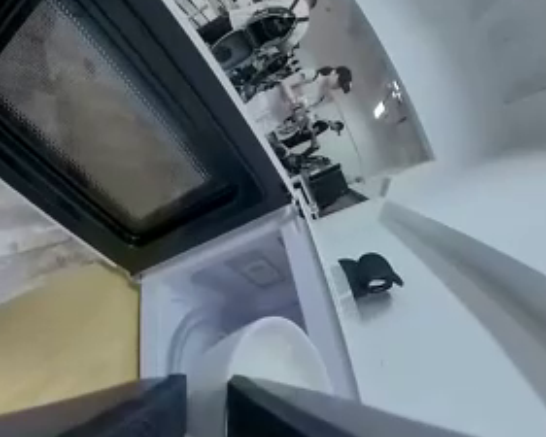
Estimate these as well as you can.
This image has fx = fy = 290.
Tell me the distance from the camera to the spot at (135,113). Answer in cm. Just the number. 23
Ranking the spot at (438,24) and the spot at (22,362) by distance from the camera, which comes out farther? spot at (438,24)
Tell me the distance between the spot at (6,247) and the spot at (381,92). Answer in cm. Just the number. 418
The spot at (271,288) is how far from the spot at (22,362) (cm)? Just the number. 41
Tell me how far into the scene the spot at (6,247) sits, measured from the camera. Answer in cm. Just the number. 78
Is the spot at (381,92) less than 200 centimetres out from the lens? No.
Is the spot at (271,288) set back farther from the camera than the spot at (393,346)? No.
